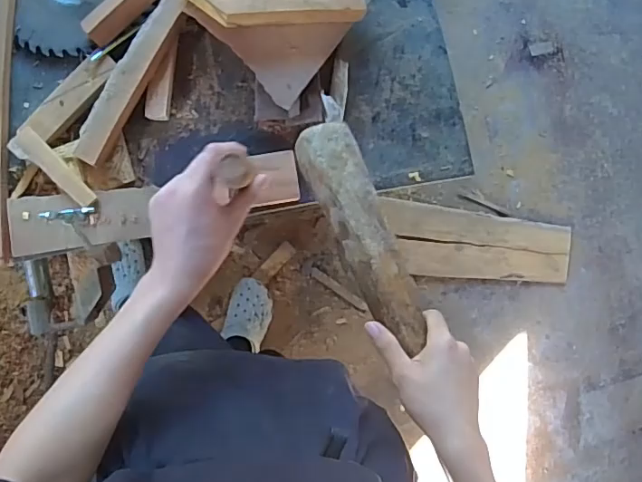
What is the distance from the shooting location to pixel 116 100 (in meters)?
0.697

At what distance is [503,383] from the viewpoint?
1.584 metres

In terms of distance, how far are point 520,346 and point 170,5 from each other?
1.369 meters

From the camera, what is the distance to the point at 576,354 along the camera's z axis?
1.653 metres

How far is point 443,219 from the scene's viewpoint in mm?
1546

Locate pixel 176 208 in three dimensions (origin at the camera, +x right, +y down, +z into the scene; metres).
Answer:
(-0.133, -0.031, 0.503)

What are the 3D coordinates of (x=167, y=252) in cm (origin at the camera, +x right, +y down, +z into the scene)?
(-14.4, 1.1, 50.9)

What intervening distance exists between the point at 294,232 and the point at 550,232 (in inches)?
30.60

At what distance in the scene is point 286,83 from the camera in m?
0.715

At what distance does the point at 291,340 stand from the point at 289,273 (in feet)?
0.596

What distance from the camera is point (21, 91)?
723 mm

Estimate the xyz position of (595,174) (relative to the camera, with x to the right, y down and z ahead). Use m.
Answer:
(0.879, -0.219, 1.618)

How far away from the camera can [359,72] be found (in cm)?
78.9

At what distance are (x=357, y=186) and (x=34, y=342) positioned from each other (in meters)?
1.256

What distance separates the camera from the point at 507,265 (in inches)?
61.49

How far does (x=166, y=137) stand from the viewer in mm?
753
